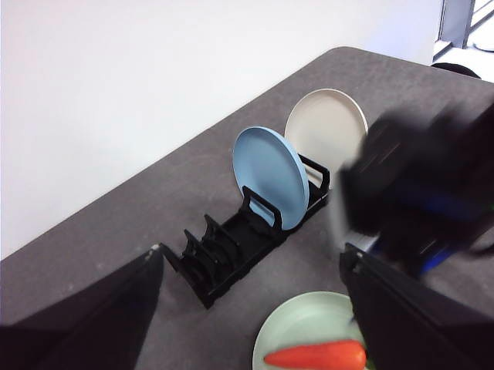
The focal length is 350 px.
Measured against the claw, the carrot lies right.
Looking down the gripper's axis, the fingertips are behind the carrot by 26.2 cm.
Pointing the TCP at the carrot means moving it in the image down.
